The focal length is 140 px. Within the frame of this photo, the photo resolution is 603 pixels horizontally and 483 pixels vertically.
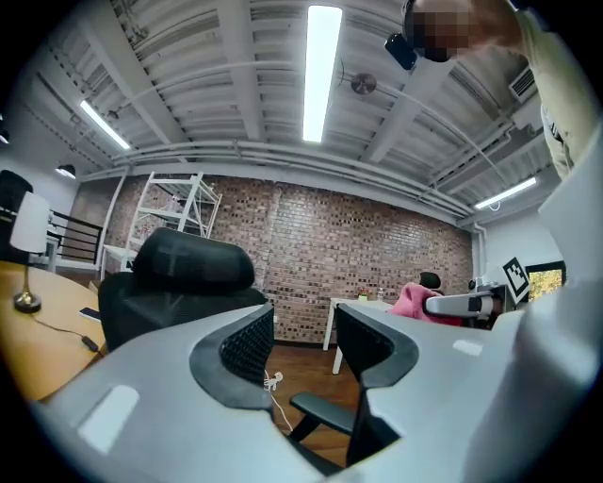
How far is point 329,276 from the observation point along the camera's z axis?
191.3 cm

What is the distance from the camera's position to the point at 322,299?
183.8 centimetres

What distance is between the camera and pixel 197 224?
5.856ft

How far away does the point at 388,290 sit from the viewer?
6.365ft

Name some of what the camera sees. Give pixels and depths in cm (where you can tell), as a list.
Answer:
- armrest (325, 412)
- chair (180, 284): 31.4 cm

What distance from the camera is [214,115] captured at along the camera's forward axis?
150.6cm

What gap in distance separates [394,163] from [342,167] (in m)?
0.989

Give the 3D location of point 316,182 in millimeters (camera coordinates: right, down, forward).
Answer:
(200, -855, 2196)

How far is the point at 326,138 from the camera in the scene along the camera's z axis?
183.5 cm

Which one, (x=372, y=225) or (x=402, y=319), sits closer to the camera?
(x=402, y=319)

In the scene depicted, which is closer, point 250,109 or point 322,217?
point 250,109

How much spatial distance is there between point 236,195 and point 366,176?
1.973 metres

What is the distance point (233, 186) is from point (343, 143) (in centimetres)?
182.1

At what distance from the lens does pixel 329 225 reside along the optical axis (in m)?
2.065

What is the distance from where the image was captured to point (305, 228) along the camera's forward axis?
6.636 feet

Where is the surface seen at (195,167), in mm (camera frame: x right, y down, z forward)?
(-1956, -1240, 2066)

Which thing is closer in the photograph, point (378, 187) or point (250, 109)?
point (250, 109)

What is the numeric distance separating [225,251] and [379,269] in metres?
2.158
